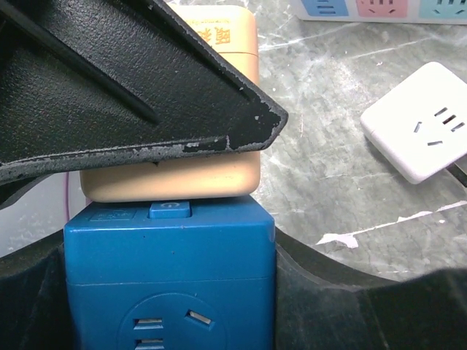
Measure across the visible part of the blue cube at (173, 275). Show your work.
Actual size ≈ 5.6 cm
Edge pixels: (67, 279), (275, 272)
Size in the image = √((275 - 67)² + (279 - 272)²) = 208 px
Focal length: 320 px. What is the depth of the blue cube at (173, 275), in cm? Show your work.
Distance = focal length · actual size / size in the image = 320 · 5.6 / 208 = 8.6 cm
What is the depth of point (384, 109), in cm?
20.9
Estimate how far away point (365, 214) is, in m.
0.259
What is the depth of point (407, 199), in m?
0.244
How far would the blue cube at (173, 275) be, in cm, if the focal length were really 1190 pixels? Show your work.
Distance = focal length · actual size / size in the image = 1190 · 5.6 / 208 = 32.0 cm
